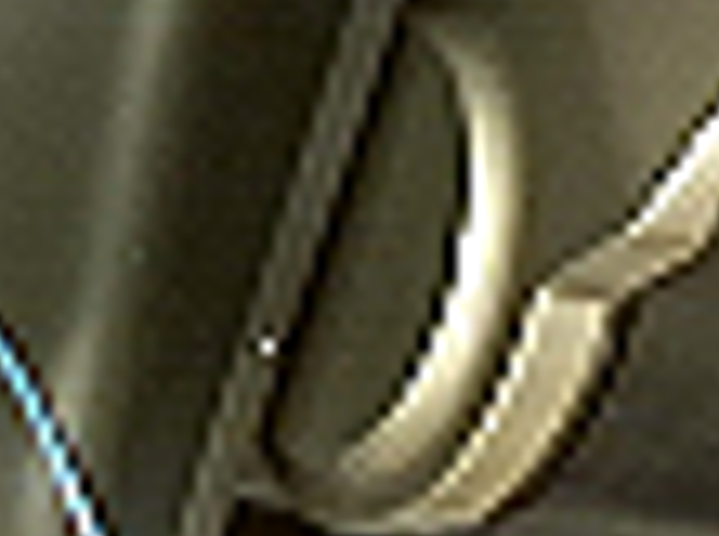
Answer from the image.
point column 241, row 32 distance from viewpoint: 10.4 in
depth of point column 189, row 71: 10.4 in
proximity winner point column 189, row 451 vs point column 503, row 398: Point column 503, row 398
